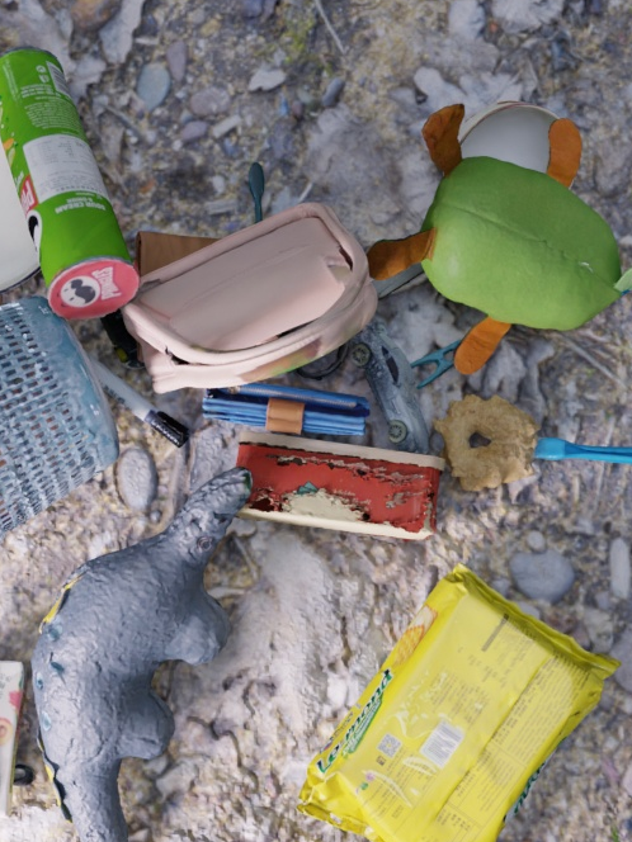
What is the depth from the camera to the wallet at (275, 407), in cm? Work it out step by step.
Opposite edges: (202, 399), (366, 419)
True size across the line of sight: about 13.6 cm
Size in pixels = sqrt((366 - 202)^2 + (419 - 399)^2) = 165 px
Focal length: about 1160 px
Depth = focal length * true size / size in pixels = 1160 * 13.6 / 165 = 95.6 cm
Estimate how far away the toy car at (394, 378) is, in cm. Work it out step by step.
Opposite edges: (367, 326), (423, 453)
True size across the line of sight: about 11.8 cm
Size in pixels = sqrt((423 - 367)^2 + (453 - 326)^2) = 139 px
Depth = focal length * true size / size in pixels = 1160 * 11.8 / 139 = 98.5 cm
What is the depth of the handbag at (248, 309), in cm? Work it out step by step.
Opposite edges: (139, 356), (366, 254)
True size across the line of sight: about 18.8 cm
Size in pixels = sqrt((366 - 139)^2 + (356 - 254)^2) = 249 px
Depth = focal length * true size / size in pixels = 1160 * 18.8 / 249 = 87.6 cm
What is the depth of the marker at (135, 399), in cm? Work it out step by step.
Opposite edges: (92, 369), (188, 441)
True size across the line of sight: about 10.4 cm
Size in pixels = sqrt((188 - 92)^2 + (441 - 369)^2) = 120 px
Depth = focal length * true size / size in pixels = 1160 * 10.4 / 120 = 100.5 cm
